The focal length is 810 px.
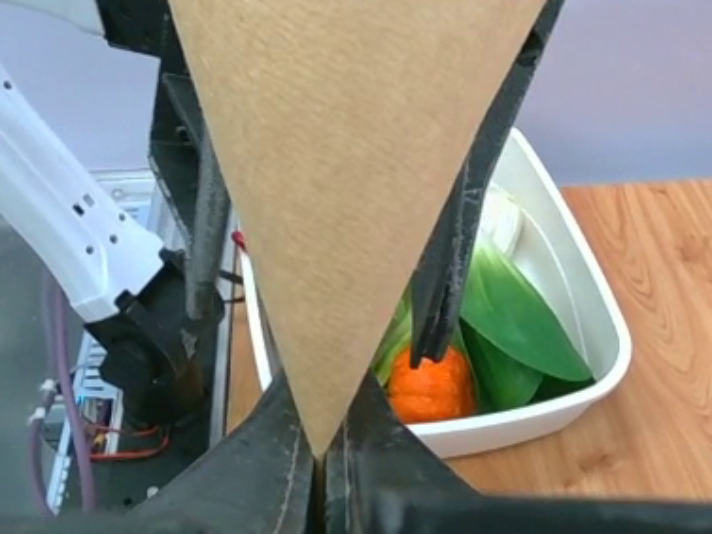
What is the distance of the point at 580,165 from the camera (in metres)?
0.895

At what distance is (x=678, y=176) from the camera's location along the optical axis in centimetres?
91.0

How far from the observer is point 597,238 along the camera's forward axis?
0.788 meters

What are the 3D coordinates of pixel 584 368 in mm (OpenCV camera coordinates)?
(164, 74, 590)

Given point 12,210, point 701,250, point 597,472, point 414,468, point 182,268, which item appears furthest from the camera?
point 701,250

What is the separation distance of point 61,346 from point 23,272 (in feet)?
0.379

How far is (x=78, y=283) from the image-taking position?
52.5cm

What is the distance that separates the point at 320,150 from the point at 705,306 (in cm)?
70.3

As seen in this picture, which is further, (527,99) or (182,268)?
(527,99)

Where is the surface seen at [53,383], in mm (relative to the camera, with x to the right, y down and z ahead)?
(-251, 97, 662)

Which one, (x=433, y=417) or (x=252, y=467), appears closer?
(x=252, y=467)

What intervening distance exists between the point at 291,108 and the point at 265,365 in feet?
1.652

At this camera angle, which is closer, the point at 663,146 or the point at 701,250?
the point at 701,250

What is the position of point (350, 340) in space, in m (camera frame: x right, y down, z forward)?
(-0.001, 0.010, 0.105)

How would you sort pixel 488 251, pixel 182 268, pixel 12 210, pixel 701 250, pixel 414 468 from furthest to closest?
1. pixel 701 250
2. pixel 488 251
3. pixel 182 268
4. pixel 12 210
5. pixel 414 468

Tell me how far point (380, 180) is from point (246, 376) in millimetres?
593

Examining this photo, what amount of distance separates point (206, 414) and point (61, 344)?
0.155m

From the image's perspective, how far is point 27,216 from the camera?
1.665 feet

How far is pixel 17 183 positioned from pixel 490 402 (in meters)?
0.362

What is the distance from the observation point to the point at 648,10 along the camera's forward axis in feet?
2.525

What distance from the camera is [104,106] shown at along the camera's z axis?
0.815m

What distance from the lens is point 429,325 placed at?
0.203 metres

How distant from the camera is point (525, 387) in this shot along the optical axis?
589 millimetres
